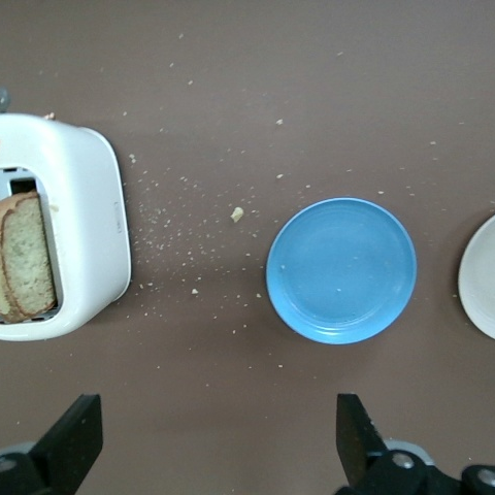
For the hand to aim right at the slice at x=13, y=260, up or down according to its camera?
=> Up
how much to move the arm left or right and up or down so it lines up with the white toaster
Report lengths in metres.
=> Left by 0.214 m and up by 0.133 m
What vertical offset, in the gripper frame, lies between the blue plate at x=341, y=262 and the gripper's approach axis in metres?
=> Up by 0.015 m
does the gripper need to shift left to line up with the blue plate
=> No
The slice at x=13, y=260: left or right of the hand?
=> Left
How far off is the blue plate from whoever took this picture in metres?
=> Approximately 0.541 m
